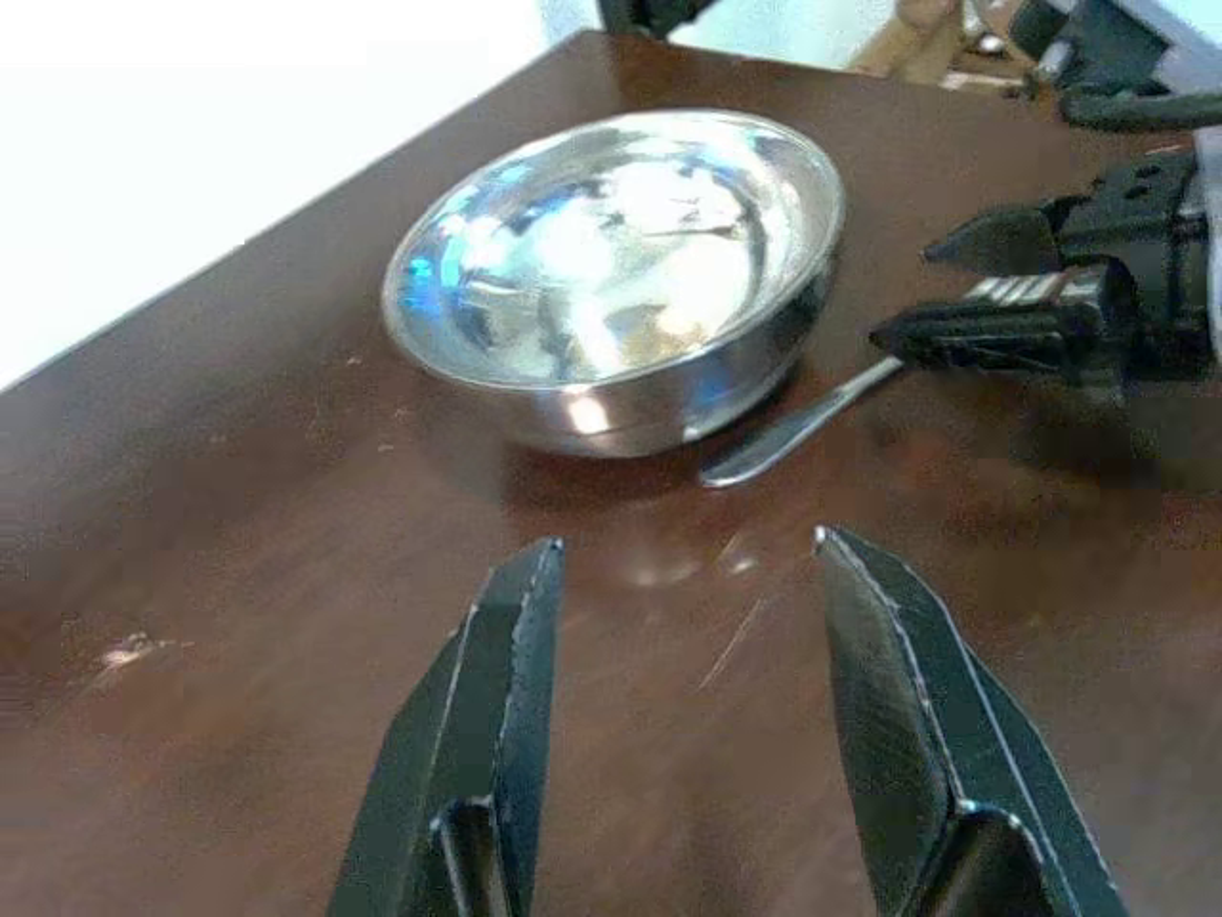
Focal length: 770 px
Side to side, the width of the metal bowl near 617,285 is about 163 millimeters.
